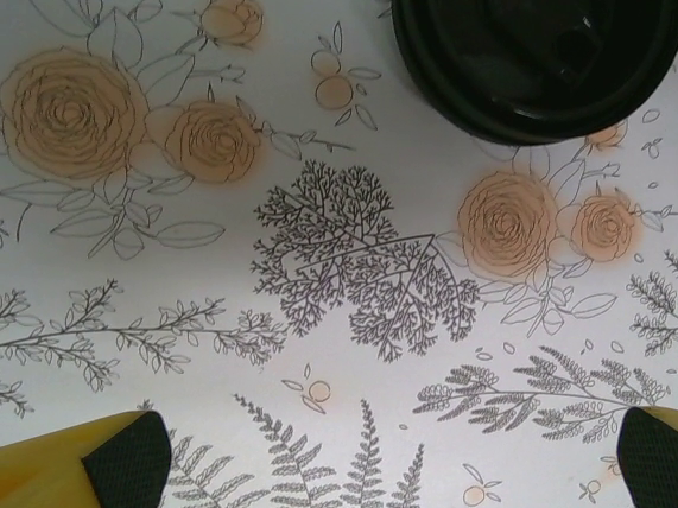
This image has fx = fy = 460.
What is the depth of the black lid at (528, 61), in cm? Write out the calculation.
Physical size ~ 8.4 cm
Endpoints: (404, 61), (672, 61)
Size in the image = 672 - 404 = 268 px
Distance = focal length * physical size / size in the image = 460 * 8.4 / 268 = 14.4 cm
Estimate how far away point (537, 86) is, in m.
0.152
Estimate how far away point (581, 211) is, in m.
0.179
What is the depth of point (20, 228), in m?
0.139
